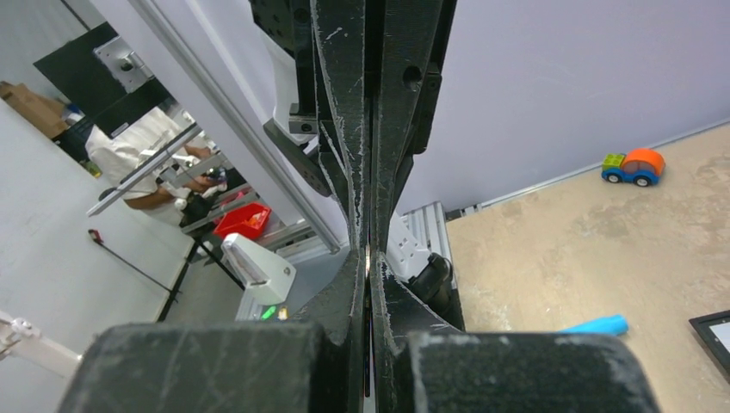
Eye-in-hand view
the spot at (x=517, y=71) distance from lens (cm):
72
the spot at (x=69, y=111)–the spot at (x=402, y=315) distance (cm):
335
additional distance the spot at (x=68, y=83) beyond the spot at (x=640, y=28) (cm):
25
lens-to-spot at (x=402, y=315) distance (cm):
8
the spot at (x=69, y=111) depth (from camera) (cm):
258
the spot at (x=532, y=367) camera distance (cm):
3
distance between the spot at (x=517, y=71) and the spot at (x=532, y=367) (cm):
80
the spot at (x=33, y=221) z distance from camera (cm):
214
